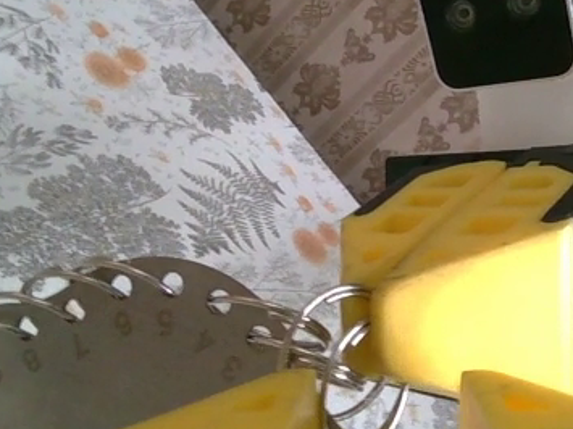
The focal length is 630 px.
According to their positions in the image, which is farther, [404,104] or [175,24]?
[404,104]

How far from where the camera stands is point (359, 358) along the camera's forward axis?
0.336 ft

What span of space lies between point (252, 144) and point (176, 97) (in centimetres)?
8.8

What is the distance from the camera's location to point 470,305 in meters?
0.101

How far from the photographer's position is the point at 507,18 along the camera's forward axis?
15.3 centimetres

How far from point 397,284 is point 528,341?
0.97 inches

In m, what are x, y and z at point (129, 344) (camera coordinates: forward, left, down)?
(0.113, 0.026, 0.022)

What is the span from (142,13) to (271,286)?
1.069 feet

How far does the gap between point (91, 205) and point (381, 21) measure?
42.4 cm

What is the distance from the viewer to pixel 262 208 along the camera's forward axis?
590 mm

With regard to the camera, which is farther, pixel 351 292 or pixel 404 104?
pixel 404 104

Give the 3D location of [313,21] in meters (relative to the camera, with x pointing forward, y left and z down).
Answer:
(0.770, -0.034, -0.239)

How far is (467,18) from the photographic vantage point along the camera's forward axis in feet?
0.523

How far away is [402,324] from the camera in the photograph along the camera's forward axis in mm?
99

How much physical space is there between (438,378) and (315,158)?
625 mm

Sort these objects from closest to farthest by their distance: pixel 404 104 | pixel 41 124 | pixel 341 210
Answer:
1. pixel 41 124
2. pixel 341 210
3. pixel 404 104

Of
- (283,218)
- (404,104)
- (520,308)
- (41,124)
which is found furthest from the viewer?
(404,104)

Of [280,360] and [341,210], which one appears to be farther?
[341,210]

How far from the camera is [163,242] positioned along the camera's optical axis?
19.09 inches

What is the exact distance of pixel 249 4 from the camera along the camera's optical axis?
2.659 ft

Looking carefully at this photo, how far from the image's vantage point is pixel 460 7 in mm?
159

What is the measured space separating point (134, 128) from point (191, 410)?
484 millimetres

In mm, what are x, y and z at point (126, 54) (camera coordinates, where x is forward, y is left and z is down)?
(602, 147, -150)
